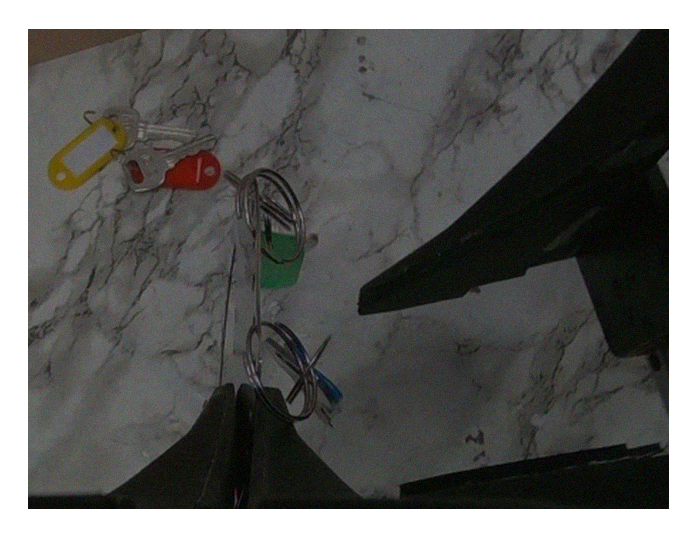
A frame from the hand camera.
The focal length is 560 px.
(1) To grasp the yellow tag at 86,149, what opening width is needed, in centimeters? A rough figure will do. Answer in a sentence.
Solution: The true width of the yellow tag at 86,149 is 2 centimetres.
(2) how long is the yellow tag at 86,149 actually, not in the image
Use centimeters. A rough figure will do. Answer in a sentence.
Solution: Measured along its longest side, the yellow tag at 86,149 is about 5 centimetres.
